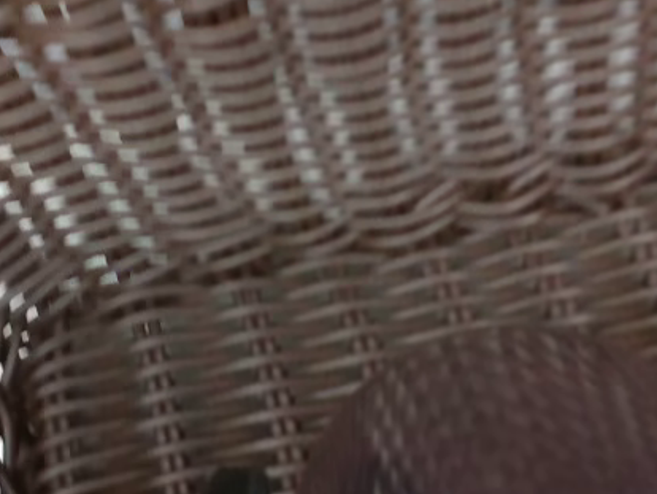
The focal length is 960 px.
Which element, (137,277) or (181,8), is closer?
(181,8)

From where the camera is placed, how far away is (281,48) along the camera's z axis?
168 millimetres

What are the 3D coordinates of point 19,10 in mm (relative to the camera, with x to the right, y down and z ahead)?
(-49, -38, 153)

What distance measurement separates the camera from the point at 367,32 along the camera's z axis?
16.8 centimetres

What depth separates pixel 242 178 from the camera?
195 millimetres

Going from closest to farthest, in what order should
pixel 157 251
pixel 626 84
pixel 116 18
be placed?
pixel 116 18
pixel 626 84
pixel 157 251

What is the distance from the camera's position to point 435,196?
0.205 meters

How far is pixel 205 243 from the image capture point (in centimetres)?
21.0

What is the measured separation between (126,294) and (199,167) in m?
0.041

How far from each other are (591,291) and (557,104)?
40 mm

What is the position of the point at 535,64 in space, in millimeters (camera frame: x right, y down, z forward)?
(38, -34, 181)

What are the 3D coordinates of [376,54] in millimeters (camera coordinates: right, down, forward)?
(9, -34, 173)

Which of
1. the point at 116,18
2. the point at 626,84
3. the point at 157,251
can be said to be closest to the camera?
the point at 116,18

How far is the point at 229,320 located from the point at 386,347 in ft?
0.115

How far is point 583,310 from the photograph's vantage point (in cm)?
20.2

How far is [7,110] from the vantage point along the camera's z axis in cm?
17.1

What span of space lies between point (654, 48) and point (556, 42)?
0.064ft

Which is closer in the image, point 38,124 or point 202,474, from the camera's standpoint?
point 38,124

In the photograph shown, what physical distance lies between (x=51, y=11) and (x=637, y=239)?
0.411ft

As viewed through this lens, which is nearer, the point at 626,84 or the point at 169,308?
the point at 626,84

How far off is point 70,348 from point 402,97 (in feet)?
0.302

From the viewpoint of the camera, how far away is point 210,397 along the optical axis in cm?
20.5

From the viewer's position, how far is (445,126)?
7.49 inches
